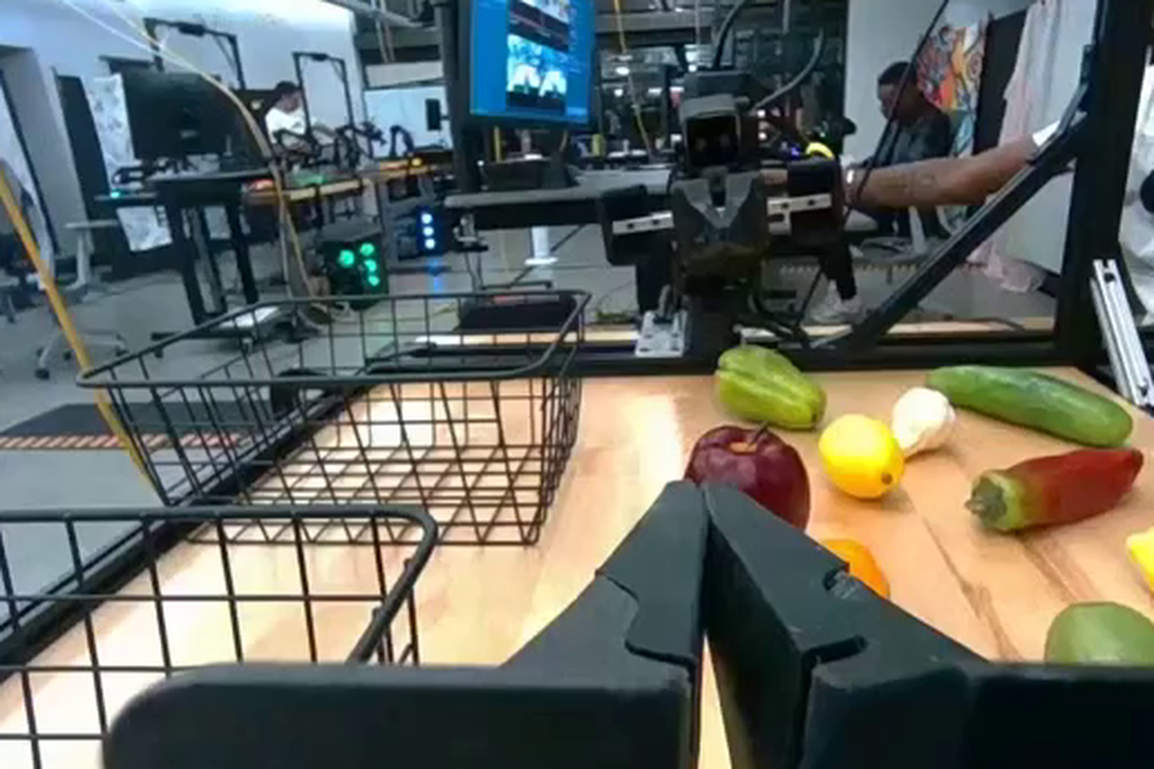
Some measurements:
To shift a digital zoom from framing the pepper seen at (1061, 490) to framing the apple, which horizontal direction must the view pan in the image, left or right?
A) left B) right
A)
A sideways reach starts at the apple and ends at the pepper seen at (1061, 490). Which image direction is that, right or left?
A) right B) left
A)
